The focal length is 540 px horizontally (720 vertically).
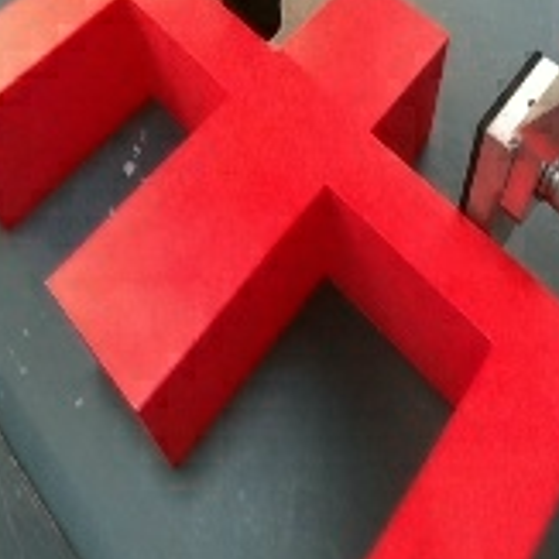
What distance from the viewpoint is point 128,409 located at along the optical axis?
13.2 cm

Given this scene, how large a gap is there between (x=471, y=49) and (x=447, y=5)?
0.02 meters

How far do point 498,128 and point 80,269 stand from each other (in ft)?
0.28

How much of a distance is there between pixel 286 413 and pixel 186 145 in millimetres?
52

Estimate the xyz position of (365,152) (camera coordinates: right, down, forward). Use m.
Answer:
(0.019, -0.021, 0.118)

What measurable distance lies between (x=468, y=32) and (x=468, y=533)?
13.1cm

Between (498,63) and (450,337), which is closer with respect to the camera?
(450,337)

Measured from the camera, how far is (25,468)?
0.13 metres

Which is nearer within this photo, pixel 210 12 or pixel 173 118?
pixel 210 12

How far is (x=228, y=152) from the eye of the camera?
0.394 ft

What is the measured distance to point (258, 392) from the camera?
0.13m

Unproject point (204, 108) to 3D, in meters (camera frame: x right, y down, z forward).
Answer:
(-0.020, -0.035, 0.145)

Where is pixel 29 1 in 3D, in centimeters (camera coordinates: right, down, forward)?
(-6.6, -5.6, 14.4)

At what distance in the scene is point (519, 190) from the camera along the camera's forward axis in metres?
0.10

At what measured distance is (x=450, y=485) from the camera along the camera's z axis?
9.1 cm

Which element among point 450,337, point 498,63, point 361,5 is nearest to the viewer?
point 450,337

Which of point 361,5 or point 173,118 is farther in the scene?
point 173,118

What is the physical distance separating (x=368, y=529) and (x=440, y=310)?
40 millimetres

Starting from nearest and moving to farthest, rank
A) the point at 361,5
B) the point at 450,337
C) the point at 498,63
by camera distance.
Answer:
the point at 450,337, the point at 361,5, the point at 498,63

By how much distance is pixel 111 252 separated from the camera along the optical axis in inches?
4.54

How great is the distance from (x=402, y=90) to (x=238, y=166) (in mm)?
41

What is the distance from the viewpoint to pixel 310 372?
132 mm

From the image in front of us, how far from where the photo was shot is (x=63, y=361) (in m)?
0.14
